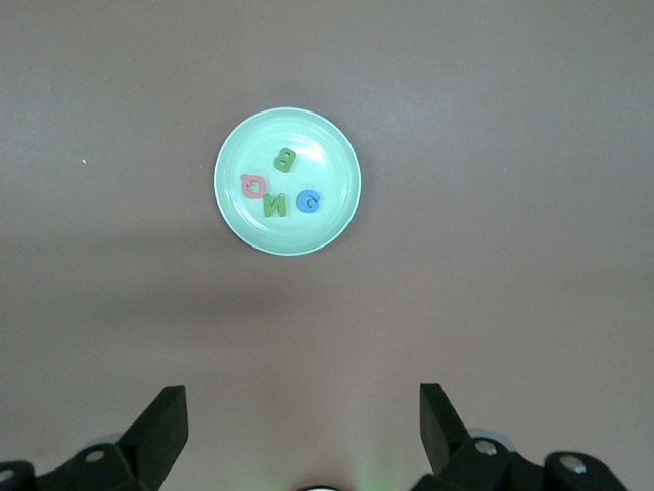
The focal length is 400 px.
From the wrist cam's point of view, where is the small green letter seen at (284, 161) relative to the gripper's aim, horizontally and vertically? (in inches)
Left by 1.9 inches, then up by 5.2 inches
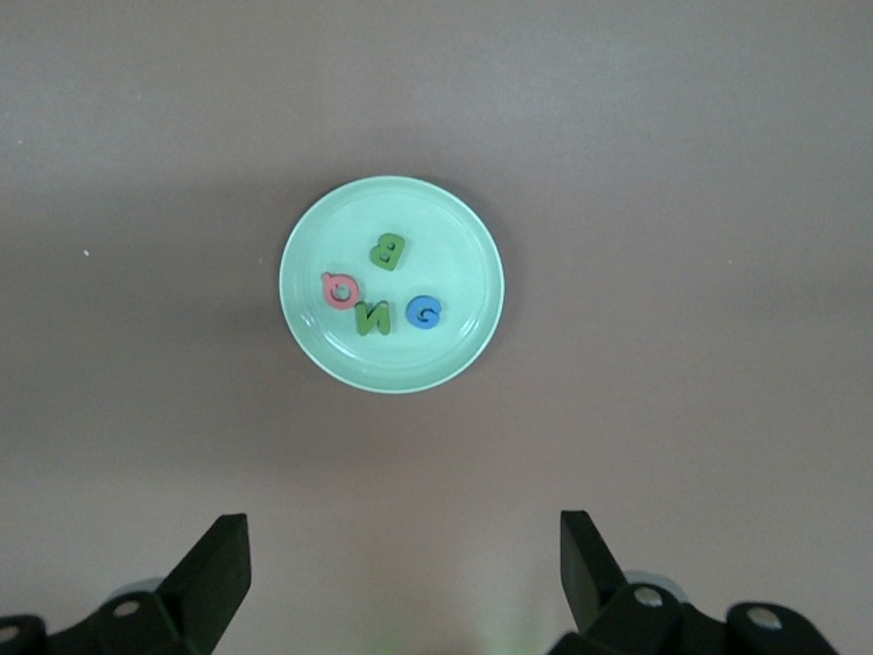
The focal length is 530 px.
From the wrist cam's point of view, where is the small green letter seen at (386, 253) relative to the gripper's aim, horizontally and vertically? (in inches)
Left by 1.3 inches, then up by 3.6 inches
